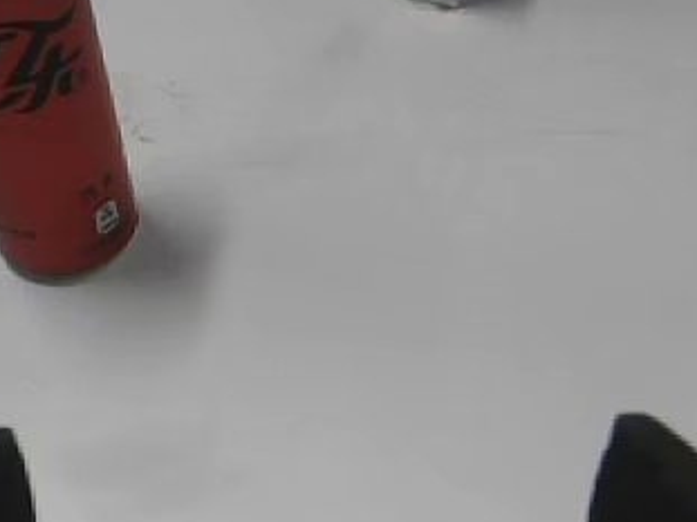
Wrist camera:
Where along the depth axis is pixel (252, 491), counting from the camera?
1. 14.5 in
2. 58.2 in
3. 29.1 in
1
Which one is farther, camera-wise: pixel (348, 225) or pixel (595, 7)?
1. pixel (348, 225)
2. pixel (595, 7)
2
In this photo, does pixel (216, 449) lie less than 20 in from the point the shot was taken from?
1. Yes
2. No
1
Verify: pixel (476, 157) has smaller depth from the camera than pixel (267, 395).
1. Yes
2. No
2
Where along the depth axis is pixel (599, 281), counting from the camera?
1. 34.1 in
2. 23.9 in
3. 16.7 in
3
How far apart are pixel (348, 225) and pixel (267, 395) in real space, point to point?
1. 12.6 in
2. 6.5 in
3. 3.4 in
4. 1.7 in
3
